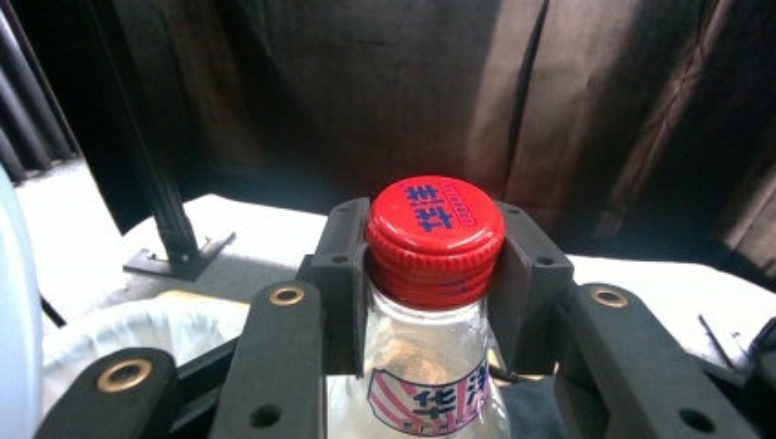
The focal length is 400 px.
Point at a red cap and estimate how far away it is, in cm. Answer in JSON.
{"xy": [434, 227], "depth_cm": 8.7}
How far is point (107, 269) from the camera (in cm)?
140.1
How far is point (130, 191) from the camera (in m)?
1.272
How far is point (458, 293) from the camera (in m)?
0.086
